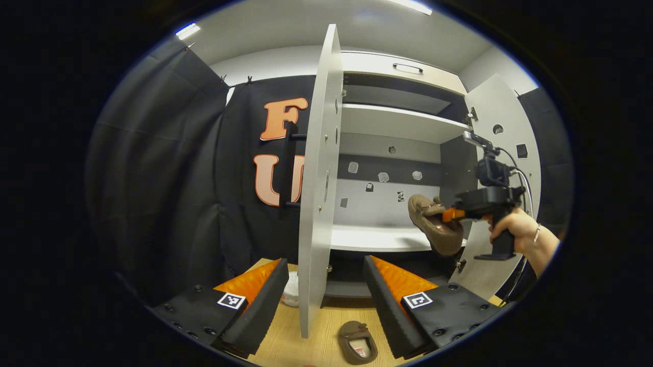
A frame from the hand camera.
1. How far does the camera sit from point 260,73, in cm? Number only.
98.8
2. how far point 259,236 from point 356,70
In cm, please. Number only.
117.8
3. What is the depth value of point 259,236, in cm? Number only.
99.6
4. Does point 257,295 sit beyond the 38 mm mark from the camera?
yes
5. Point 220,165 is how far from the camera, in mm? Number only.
884
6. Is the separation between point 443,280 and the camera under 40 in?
yes
